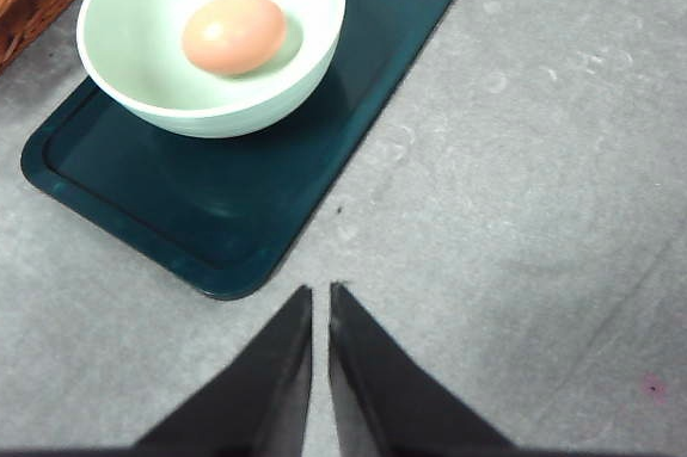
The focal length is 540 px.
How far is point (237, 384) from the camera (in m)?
0.081
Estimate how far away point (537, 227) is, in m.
0.268
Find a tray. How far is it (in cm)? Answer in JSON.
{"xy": [227, 211], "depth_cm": 28.2}
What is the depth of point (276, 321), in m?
0.104
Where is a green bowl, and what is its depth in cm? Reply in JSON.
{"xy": [136, 25], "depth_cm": 29.9}
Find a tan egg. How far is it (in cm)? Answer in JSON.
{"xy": [234, 31], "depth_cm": 28.7}
